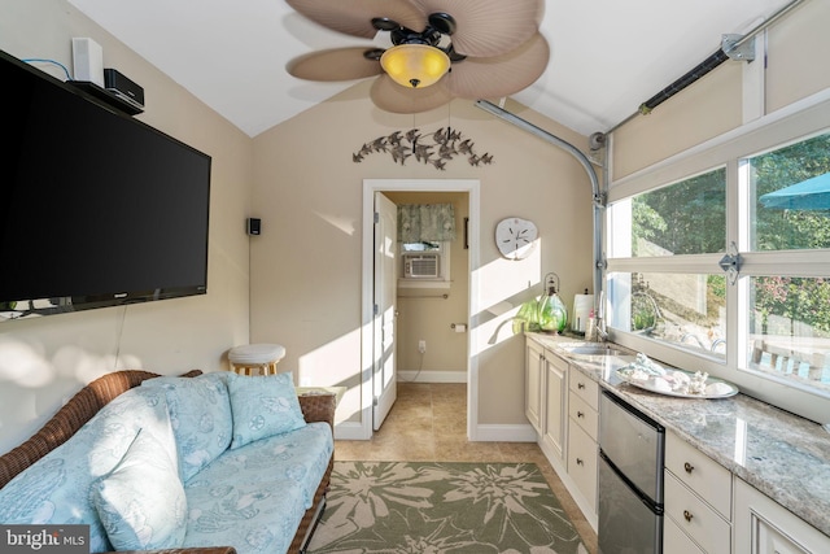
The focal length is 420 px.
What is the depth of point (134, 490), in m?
1.251
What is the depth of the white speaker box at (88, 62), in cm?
163.3
